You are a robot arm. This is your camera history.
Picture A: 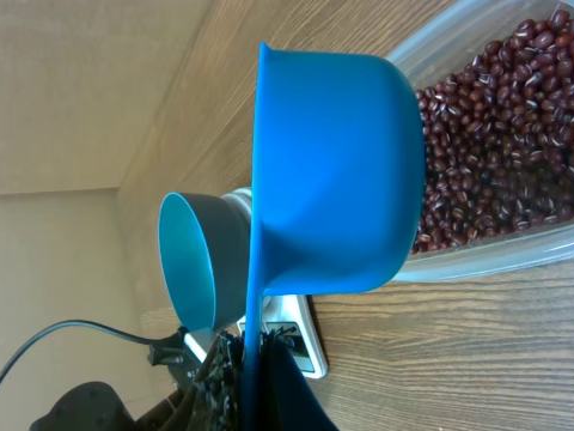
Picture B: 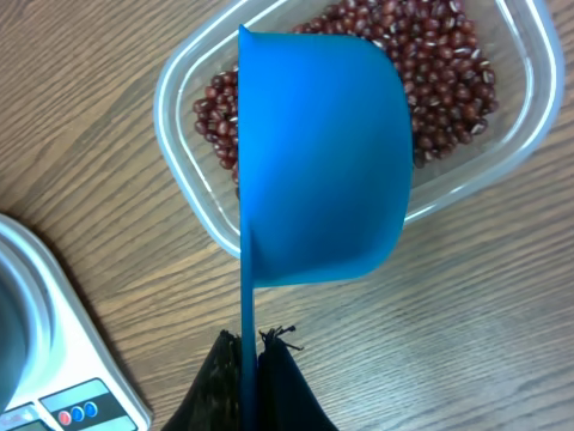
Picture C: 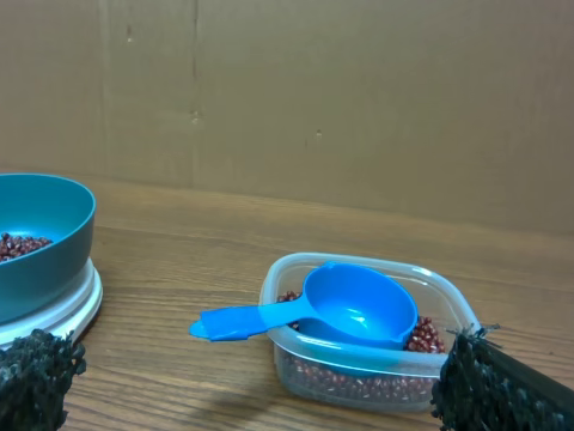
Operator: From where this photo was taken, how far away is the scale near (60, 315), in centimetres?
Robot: About 29.4 centimetres from the camera.
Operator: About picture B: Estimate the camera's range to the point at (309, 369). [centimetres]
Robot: Roughly 27.2 centimetres.
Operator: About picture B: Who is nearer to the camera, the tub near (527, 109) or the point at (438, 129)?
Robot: It looks like the tub near (527, 109) is nearer.
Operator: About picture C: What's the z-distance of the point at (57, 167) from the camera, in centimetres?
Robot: 62.8 centimetres, roughly.
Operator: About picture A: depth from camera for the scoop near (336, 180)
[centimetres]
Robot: Looks like 9.3 centimetres.
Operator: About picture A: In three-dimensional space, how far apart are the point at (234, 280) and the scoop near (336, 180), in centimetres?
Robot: Around 29.4 centimetres.
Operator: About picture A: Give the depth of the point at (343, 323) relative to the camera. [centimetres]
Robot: Close to 37.3 centimetres.
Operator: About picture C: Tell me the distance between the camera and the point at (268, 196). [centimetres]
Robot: I'd say 62.5 centimetres.
